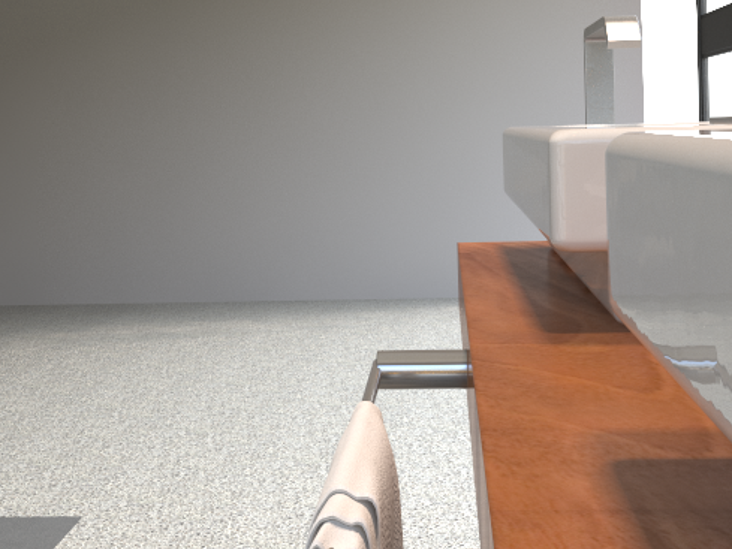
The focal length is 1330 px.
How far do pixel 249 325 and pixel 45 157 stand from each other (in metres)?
1.58

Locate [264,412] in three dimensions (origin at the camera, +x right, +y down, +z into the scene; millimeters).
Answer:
(-311, 416, 4096)

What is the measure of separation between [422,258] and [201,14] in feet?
5.40

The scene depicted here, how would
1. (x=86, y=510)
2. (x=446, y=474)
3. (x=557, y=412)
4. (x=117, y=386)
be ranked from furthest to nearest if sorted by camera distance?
(x=117, y=386) → (x=446, y=474) → (x=86, y=510) → (x=557, y=412)

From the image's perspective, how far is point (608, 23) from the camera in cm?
159

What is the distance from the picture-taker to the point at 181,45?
21.5ft

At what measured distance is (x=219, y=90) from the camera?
259 inches

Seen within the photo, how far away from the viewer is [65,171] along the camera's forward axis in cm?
667

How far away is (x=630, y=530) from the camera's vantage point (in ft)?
1.69

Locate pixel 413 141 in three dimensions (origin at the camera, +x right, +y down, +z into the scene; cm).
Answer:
(24, -66, 655)

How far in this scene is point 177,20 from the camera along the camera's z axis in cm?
655

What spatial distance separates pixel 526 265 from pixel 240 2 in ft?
17.5

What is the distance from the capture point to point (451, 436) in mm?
3733

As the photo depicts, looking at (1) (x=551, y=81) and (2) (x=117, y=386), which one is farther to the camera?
(1) (x=551, y=81)

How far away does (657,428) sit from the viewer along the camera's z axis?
26.6 inches

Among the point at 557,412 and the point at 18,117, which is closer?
the point at 557,412

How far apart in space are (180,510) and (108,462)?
52 cm

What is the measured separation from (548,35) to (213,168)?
1.79 meters

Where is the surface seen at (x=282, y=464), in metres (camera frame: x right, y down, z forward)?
(-0.22, 0.48, 3.47)

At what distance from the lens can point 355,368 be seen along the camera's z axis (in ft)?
15.7

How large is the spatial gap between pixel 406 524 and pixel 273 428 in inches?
39.6

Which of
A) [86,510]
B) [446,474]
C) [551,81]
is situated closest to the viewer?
[86,510]

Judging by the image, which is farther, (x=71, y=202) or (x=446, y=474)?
(x=71, y=202)
